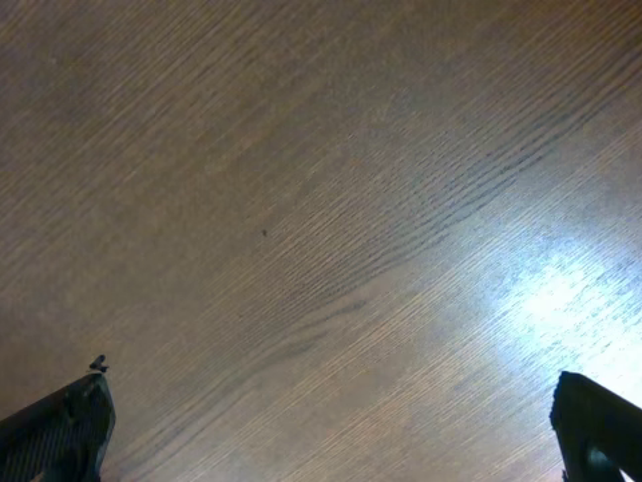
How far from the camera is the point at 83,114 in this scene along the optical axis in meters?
0.268

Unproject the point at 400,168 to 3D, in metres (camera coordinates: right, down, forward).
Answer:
(0.053, -0.048, 0.287)

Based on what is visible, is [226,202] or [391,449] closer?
[226,202]

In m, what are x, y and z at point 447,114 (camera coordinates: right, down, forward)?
(0.082, -0.082, 0.280)

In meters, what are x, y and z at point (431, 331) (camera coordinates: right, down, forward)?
(0.080, 0.065, 0.315)

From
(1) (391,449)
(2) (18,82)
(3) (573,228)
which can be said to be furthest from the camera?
(1) (391,449)

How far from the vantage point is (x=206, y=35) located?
26.2 centimetres

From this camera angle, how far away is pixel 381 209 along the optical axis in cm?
29.2

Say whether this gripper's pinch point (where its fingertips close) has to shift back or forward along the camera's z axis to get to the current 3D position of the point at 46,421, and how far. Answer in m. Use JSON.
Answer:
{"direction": "back", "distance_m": 0.020}

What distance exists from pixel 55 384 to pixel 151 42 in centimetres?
24.4

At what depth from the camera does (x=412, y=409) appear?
0.329 metres

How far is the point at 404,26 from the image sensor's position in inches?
10.50

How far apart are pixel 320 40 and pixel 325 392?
24.2cm

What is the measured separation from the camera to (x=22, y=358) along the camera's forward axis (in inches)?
11.88

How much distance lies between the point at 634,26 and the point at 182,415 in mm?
406

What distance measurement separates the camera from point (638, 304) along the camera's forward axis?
1.048 ft

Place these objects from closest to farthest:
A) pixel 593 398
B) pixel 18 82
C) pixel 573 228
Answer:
pixel 593 398, pixel 18 82, pixel 573 228

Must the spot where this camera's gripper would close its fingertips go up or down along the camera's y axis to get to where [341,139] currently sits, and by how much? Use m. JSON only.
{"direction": "up", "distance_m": 0.100}

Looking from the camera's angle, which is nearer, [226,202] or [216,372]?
[226,202]

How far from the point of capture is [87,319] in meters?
0.298

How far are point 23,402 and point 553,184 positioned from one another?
0.403 metres

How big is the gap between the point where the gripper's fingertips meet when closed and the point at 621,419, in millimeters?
56

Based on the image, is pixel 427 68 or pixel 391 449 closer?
pixel 427 68

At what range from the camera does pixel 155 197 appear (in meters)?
0.282

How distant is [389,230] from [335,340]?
0.088 metres

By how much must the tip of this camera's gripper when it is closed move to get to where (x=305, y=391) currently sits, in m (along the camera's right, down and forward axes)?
(-0.011, 0.076, 0.225)

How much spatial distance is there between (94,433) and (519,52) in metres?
0.300
